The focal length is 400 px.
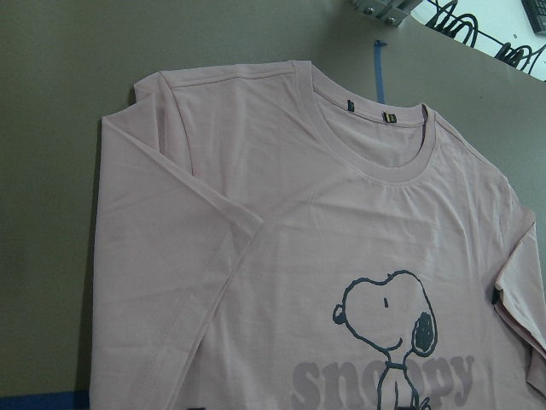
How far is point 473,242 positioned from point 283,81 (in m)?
0.28

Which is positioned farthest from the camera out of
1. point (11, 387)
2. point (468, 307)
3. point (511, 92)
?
point (511, 92)

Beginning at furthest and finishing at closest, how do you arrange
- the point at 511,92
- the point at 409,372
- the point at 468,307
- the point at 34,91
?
1. the point at 511,92
2. the point at 468,307
3. the point at 409,372
4. the point at 34,91

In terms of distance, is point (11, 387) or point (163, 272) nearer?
point (11, 387)

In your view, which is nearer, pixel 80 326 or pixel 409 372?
pixel 80 326

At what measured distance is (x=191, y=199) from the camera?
0.30 metres

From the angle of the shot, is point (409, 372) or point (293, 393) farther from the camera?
point (409, 372)

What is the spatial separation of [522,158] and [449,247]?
0.23 metres

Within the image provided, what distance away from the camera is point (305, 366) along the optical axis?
31.0cm

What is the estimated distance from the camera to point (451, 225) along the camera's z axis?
43.6cm

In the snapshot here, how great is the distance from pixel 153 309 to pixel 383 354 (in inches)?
8.08

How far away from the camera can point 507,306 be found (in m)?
0.43

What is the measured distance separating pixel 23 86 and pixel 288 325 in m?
0.25

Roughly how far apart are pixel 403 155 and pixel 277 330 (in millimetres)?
237

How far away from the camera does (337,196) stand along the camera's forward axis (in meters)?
0.37

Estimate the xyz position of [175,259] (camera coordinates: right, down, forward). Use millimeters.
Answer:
(-70, 37, 281)

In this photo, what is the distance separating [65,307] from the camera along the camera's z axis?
243 millimetres

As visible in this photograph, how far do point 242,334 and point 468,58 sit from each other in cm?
48.6

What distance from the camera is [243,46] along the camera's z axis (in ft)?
1.18

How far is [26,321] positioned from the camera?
0.758 ft

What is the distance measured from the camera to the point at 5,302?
0.23m

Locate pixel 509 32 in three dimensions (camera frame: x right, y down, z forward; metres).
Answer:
(0.433, -0.320, 0.724)

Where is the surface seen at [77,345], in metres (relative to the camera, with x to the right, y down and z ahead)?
(-0.119, 0.084, 0.241)
